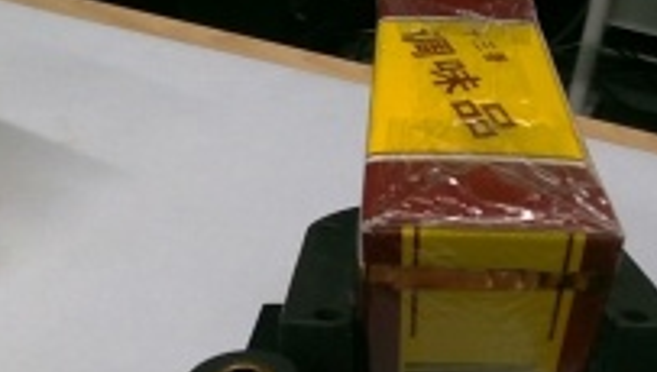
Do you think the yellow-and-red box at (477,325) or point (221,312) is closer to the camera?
The yellow-and-red box at (477,325)

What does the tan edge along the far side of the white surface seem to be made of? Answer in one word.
Wood

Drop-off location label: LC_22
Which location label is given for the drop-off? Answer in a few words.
LC_22

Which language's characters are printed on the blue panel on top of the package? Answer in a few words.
Chinese, but the panel is yellow

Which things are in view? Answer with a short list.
Wrapped box, white table, dark gripper parts

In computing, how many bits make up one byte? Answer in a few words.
Eight bits

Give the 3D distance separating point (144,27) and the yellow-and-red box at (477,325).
Approximately 491 millimeters

